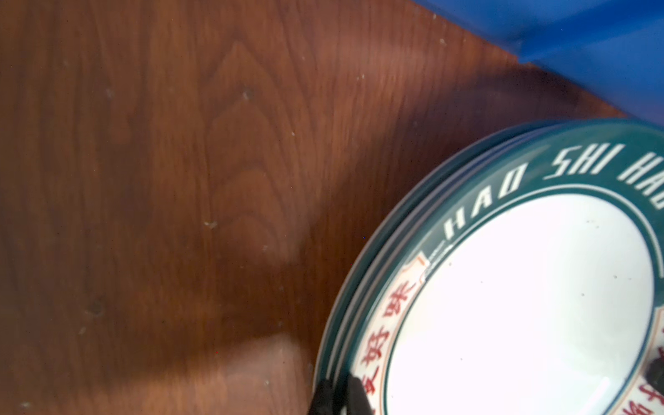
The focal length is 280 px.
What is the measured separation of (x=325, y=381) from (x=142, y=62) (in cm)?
10.2

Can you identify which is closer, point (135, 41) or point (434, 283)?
point (135, 41)

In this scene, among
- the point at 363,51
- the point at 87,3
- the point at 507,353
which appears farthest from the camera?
the point at 507,353

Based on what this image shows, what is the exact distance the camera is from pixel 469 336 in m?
0.118

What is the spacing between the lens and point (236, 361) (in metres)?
0.106

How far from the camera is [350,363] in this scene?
0.081m

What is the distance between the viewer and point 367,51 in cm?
10.0

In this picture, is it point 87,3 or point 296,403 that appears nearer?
point 87,3

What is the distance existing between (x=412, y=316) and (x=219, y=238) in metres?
0.076

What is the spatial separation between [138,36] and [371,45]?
0.069 m

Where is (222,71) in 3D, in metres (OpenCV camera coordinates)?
(-0.033, -0.038, 0.089)

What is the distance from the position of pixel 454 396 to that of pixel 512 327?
0.040 m

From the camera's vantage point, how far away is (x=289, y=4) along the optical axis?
0.298ft

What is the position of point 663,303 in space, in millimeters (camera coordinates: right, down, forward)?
(168, 45, 133)

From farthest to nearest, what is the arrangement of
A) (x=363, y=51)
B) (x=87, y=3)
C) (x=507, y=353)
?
(x=507, y=353)
(x=363, y=51)
(x=87, y=3)

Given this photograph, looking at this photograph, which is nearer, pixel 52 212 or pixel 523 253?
pixel 52 212

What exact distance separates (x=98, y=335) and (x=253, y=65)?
0.312 ft

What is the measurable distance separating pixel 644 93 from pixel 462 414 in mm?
155

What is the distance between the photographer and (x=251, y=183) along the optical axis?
0.316 ft

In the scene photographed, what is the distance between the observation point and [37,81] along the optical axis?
7.7 cm

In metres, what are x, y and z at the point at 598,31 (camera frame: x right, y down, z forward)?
(0.074, -0.045, 0.080)

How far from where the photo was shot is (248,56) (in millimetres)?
90

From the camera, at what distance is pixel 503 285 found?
0.116 meters
